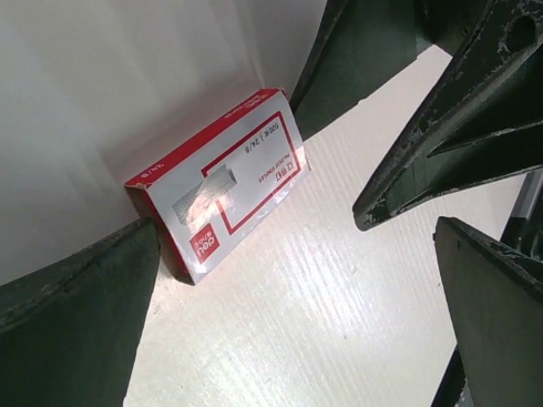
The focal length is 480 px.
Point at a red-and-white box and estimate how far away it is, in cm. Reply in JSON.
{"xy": [217, 183], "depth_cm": 15.8}
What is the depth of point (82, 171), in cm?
13.6
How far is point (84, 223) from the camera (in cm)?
13.7
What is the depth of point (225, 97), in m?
0.176
